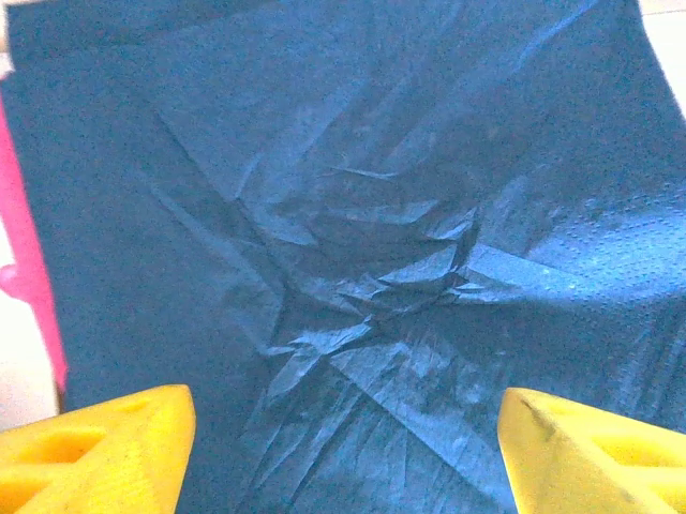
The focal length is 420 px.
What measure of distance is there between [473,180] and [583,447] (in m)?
0.077

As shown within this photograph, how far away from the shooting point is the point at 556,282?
11.7 centimetres

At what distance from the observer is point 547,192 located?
0.384 feet

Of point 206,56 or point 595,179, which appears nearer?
point 595,179

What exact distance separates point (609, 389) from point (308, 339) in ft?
0.279

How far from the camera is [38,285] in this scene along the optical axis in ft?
0.471

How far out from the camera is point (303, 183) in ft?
0.434

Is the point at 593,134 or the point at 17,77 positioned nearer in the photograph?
the point at 593,134

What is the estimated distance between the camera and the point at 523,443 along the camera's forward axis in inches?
3.26

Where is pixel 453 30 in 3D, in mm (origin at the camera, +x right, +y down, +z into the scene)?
(34, -69, 127)

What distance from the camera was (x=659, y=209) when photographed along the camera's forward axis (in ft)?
0.359

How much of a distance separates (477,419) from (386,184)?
0.239 ft

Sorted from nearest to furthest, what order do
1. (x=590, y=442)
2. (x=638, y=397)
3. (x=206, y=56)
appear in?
(x=590, y=442) → (x=638, y=397) → (x=206, y=56)

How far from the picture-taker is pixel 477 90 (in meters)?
0.124

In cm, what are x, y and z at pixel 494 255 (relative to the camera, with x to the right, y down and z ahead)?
(4.4, 0.0, 12.0)

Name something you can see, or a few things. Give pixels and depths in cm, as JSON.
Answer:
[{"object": "crumpled blue napkin", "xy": [353, 246], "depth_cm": 12.9}, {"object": "pink sheet", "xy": [27, 268], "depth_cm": 14.5}]

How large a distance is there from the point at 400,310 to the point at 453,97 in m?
0.065

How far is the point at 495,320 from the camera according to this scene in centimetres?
12.0
